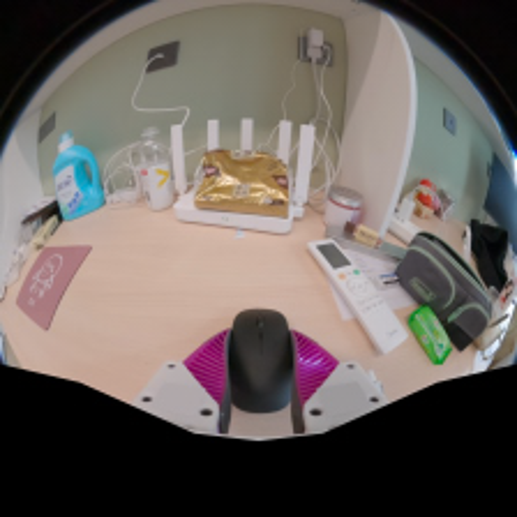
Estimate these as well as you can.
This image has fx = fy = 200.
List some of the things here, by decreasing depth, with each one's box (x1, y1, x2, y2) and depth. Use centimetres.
- white wifi router: [171, 118, 314, 233]; 33.9 cm
- clear plastic bottle: [138, 127, 173, 210]; 32.6 cm
- glass jar: [325, 185, 362, 231]; 32.1 cm
- gold foil bag: [194, 150, 289, 217]; 30.1 cm
- white paper: [330, 249, 415, 321]; 24.3 cm
- white remote control: [307, 240, 409, 353]; 19.6 cm

